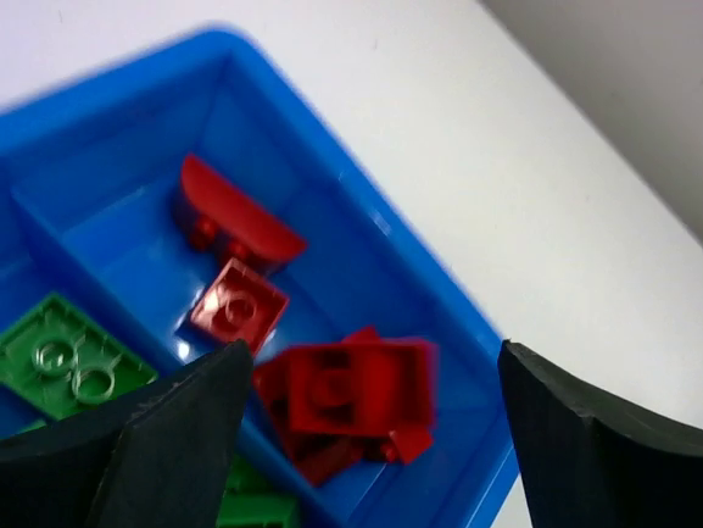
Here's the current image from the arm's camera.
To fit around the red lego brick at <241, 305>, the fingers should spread 1.2 inches.
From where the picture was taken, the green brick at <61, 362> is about 6.6 inches away.
